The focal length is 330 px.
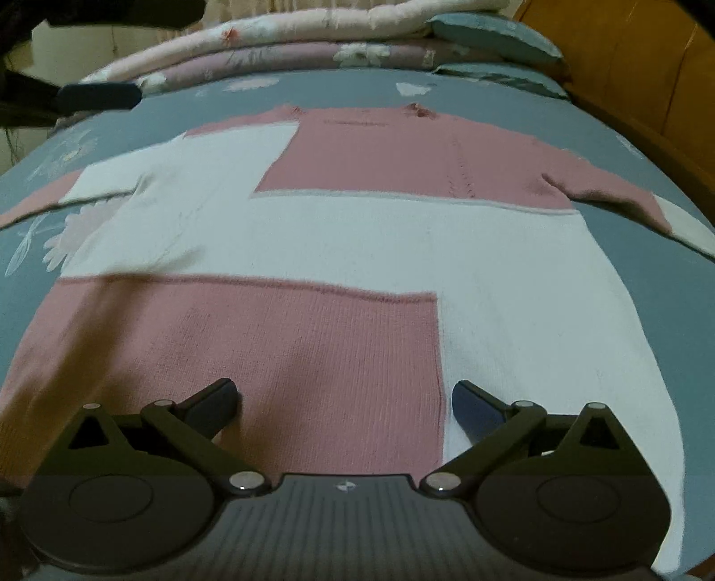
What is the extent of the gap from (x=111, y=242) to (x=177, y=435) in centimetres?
23.6

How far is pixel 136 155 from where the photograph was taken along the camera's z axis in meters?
0.366

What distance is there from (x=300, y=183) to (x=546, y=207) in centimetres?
20.6

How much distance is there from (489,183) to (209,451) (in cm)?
28.3

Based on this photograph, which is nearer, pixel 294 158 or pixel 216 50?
pixel 294 158

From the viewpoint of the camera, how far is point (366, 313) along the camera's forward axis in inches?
6.70

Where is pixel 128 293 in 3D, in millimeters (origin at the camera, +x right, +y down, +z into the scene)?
(-142, -9, 184)

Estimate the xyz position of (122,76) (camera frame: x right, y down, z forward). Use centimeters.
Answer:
(-83.3, -86.0, 79.3)

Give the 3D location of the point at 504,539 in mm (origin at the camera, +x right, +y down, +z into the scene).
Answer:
(23, 34, 37)

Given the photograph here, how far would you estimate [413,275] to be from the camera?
18.7 cm

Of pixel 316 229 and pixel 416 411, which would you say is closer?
pixel 416 411

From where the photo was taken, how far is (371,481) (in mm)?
55

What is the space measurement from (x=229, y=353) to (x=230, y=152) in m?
0.266

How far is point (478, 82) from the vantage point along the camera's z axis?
2.205 feet

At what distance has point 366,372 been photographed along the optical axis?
0.148 m

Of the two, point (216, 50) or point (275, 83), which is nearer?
point (275, 83)

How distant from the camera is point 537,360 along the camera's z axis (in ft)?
0.480

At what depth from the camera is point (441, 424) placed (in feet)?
0.428

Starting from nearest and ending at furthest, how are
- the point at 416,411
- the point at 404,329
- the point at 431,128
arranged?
the point at 416,411 < the point at 404,329 < the point at 431,128

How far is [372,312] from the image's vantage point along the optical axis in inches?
6.72

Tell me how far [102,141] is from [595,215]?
828mm

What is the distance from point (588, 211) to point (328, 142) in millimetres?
275

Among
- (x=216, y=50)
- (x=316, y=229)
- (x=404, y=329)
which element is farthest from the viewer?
(x=216, y=50)
